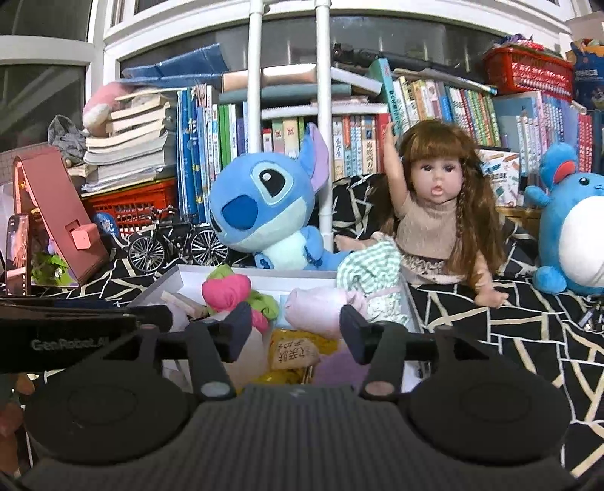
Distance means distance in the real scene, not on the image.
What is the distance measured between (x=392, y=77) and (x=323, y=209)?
0.872 ft

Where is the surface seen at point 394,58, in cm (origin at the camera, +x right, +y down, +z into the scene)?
(16.9, -31.9, 39.8)

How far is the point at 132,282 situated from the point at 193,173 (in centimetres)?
20.7

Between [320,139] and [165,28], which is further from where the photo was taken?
[165,28]

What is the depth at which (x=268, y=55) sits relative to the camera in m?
0.621

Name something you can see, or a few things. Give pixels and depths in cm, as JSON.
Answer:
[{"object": "yellow packet", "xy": [294, 353], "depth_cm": 18.1}]

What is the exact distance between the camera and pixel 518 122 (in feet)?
1.159

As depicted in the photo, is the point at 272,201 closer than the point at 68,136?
Yes

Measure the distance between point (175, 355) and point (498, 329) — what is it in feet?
1.043

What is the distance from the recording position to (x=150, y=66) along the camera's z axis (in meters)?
0.458

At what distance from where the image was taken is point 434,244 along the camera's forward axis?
341 millimetres

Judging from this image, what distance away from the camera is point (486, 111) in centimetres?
40.0

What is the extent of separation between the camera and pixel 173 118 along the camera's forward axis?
16.59 inches

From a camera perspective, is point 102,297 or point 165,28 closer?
point 102,297

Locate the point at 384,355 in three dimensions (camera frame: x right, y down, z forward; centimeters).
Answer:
(2.4, 3.2, 7.1)

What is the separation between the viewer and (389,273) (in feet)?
0.886

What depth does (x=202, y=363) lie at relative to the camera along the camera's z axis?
0.218ft

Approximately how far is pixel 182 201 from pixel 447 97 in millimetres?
510
